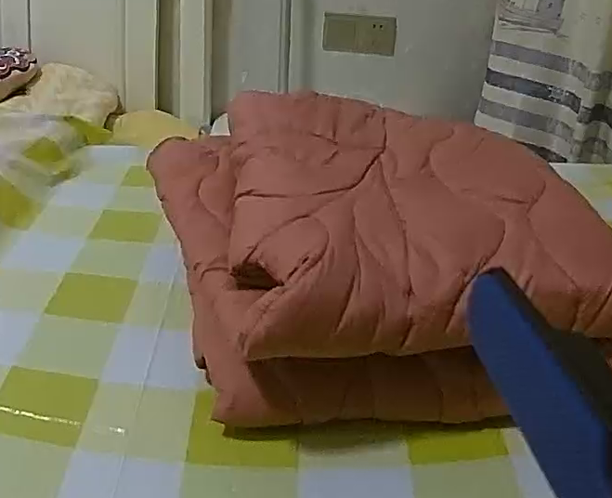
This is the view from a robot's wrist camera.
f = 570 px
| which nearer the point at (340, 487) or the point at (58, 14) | the point at (340, 487) |
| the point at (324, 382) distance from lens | 29.5 centimetres |
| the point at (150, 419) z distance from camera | 30.1 centimetres |
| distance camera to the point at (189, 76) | 128.3 centimetres |
